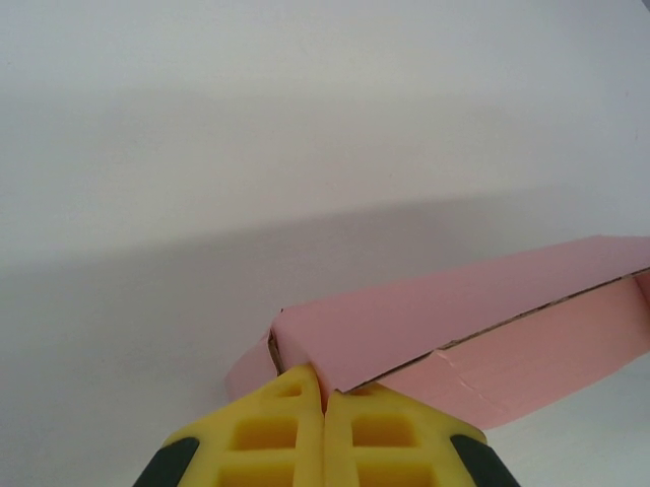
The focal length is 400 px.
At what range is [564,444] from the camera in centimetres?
23.0

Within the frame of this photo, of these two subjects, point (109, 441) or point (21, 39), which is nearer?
point (109, 441)

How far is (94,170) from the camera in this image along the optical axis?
0.647 feet

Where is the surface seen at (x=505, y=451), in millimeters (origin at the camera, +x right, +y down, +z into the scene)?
(101, 114, 216)

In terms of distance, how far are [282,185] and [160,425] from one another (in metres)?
0.135

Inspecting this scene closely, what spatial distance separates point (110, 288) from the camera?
18.0cm

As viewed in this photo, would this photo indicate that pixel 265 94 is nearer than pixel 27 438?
No

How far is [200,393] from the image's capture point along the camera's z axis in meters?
0.177

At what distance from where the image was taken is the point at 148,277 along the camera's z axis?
0.615ft

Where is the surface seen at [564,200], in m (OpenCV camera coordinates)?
(0.189, -0.034, 0.307)

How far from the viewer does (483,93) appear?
1.059ft

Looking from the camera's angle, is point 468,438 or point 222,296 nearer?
point 468,438

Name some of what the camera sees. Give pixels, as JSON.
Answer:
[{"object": "pink card", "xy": [457, 315]}]

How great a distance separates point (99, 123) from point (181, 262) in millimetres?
87

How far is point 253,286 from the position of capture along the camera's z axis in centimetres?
20.2

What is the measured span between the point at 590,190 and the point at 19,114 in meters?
0.392

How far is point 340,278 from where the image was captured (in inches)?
8.66

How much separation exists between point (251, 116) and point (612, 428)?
0.295 metres
